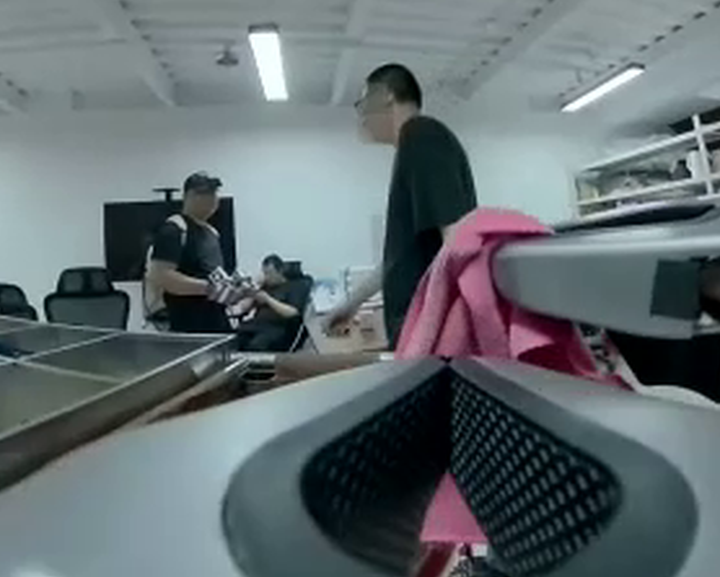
is pixel 407,477 nearer to camera compared to pixel 607,446
Answer yes or no.
Answer: No
Estimate, in the real 3D scene, the distance from pixel 418,467 to pixel 483,518.
Answer: 23 millimetres
How far does pixel 418,467 lie from the point of view of this shot?
Answer: 109 millimetres
distance from camera to pixel 534,391?
Answer: 91 millimetres
Distance of pixel 599,425 relative to pixel 607,446?
Answer: 7 millimetres
Quick one: depth of pixel 483,518?
Answer: 103 millimetres
Straight-line distance, pixel 407,477 to pixel 534,391?
Answer: 41 millimetres
Estimate the camera's range to pixel 617,407.
Answer: 78 millimetres
